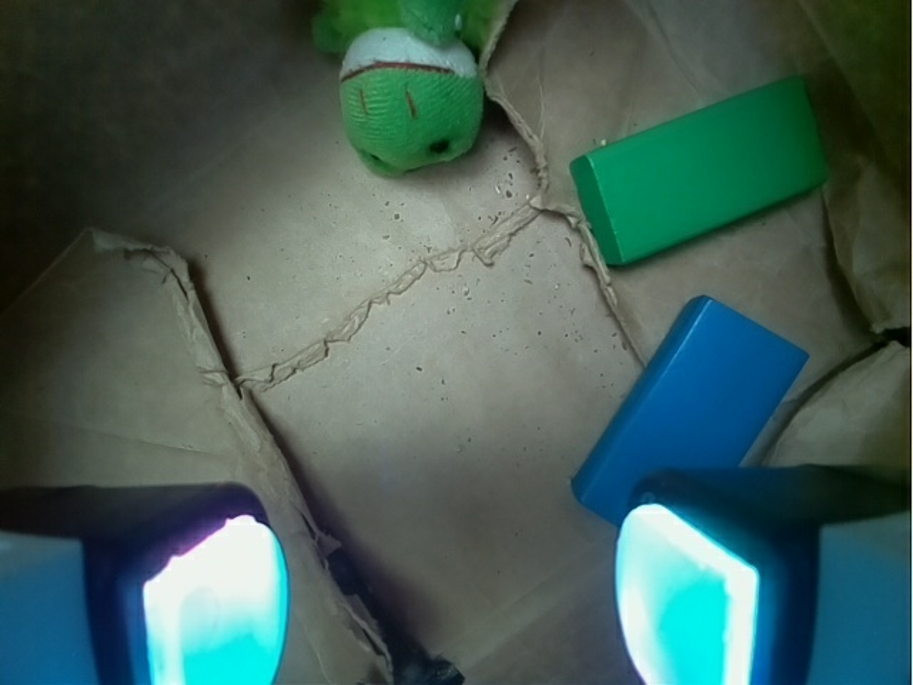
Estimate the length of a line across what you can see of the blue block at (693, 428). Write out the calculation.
Actual size ~ 3.6 cm
Opposite edges: (632, 389), (741, 459)
Size in pixels = sqrt((741 - 632)**2 + (459 - 389)**2) = 130 px
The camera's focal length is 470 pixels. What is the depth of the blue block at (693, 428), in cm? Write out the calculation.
Depth = focal length * actual size / size in pixels = 470 * 3.6 / 130 = 13.0 cm
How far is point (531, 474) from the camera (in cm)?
14.6
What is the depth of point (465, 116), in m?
0.123
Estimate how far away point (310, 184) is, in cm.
15.4
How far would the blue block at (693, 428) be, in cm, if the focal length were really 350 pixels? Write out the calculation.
Depth = focal length * actual size / size in pixels = 350 * 3.6 / 130 = 9.7 cm
